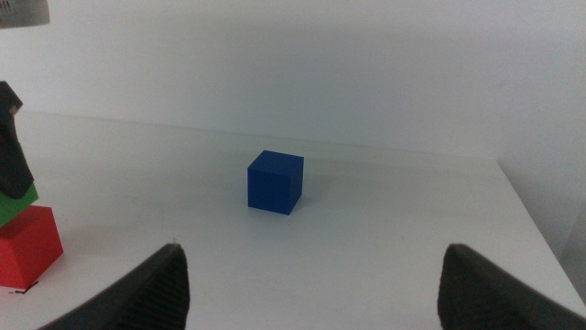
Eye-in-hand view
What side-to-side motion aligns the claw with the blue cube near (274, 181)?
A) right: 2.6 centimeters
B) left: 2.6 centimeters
B
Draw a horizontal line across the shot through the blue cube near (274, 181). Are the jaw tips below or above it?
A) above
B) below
B
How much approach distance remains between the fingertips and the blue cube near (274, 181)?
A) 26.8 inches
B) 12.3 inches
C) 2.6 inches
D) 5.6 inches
B
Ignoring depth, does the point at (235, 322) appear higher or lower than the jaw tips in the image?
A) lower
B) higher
A
